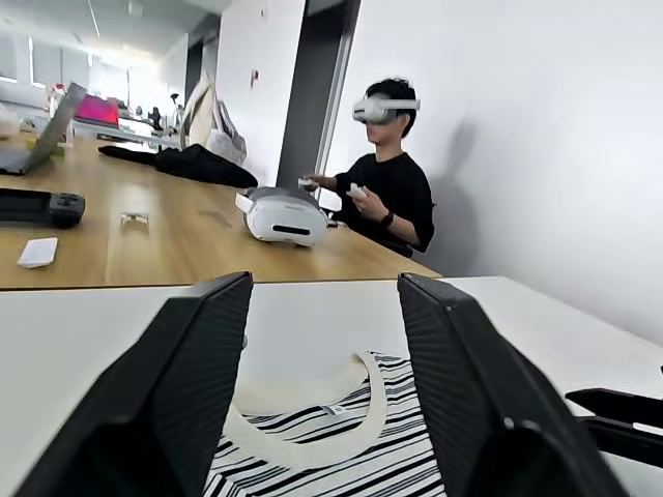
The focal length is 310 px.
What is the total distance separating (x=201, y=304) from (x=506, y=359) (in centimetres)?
6.4

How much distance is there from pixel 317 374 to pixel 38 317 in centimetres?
24.7

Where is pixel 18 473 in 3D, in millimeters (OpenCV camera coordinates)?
(-164, 108, 156)

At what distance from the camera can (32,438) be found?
0.18m

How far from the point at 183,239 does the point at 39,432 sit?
37.7cm

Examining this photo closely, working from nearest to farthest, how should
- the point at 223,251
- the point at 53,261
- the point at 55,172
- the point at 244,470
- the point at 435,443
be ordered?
the point at 435,443 → the point at 244,470 → the point at 53,261 → the point at 223,251 → the point at 55,172

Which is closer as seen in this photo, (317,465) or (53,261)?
(317,465)

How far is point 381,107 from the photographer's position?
114.1 centimetres

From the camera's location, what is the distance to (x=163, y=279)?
387 mm

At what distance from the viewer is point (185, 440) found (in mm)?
62

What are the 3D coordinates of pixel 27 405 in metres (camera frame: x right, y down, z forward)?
(-0.192, 0.087, 0.194)

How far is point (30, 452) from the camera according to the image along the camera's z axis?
0.17m

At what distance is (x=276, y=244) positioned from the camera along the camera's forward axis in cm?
61.0

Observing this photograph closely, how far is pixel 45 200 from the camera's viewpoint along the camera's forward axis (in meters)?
0.46

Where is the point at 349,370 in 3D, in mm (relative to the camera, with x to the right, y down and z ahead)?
(15, 100, 300)

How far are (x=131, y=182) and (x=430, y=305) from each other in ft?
3.01

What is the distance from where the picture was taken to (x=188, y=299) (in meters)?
0.07

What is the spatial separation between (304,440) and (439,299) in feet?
0.62

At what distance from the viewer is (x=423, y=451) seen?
0.758 feet

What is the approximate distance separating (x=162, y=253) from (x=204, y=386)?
0.45 metres

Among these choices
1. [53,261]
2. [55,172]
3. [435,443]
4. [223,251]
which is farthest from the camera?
[55,172]

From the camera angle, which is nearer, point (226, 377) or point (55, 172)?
point (226, 377)
